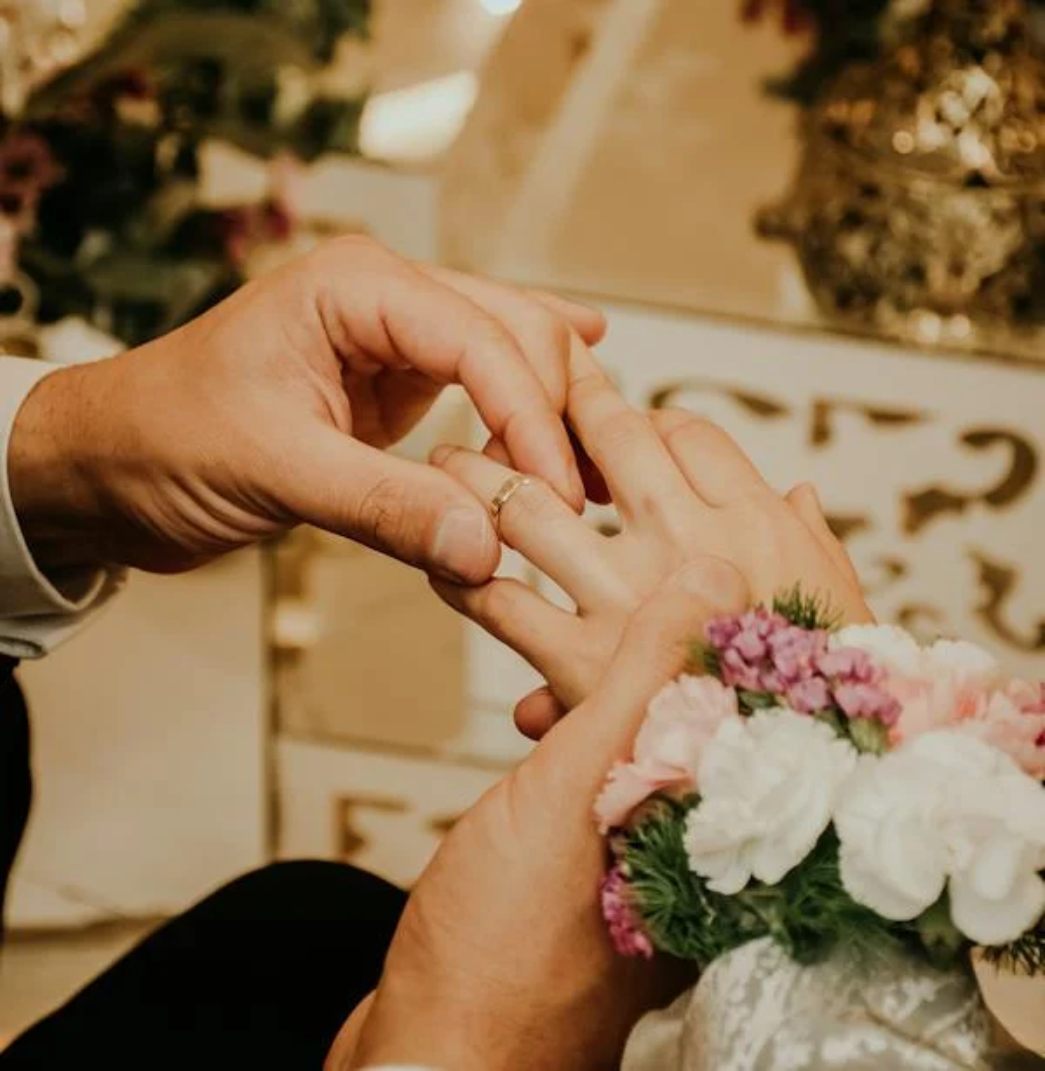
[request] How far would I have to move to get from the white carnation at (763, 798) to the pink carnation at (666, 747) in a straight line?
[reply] Somewhere around 3.8 cm.
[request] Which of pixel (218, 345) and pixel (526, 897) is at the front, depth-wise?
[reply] The nearer one is pixel (526, 897).
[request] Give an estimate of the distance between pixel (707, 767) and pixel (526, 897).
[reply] I get 7.5 cm.
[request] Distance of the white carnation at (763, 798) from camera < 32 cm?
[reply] No
